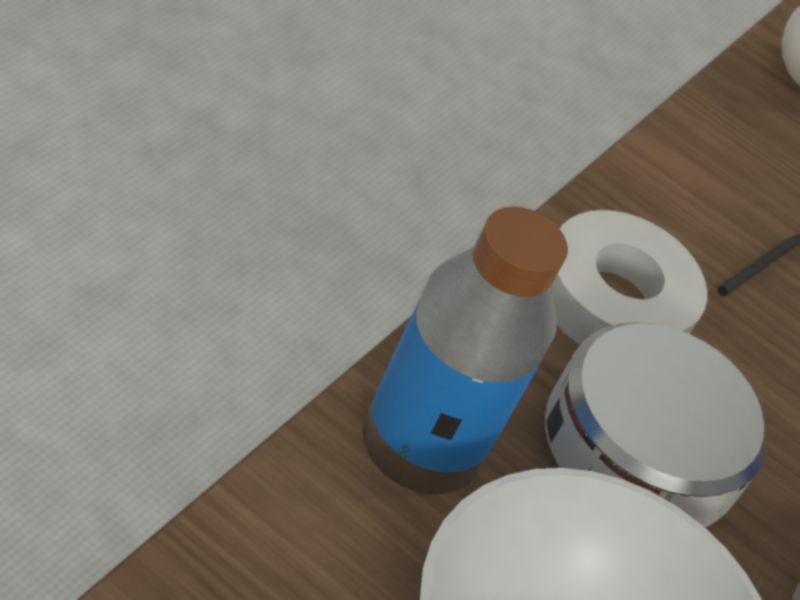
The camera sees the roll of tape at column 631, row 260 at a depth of 74 centimeters.
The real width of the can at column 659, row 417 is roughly 9 centimeters.
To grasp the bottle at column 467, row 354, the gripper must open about 5 centimeters.
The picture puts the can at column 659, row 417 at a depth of 65 centimeters.
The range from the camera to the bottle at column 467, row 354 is 58 centimeters.
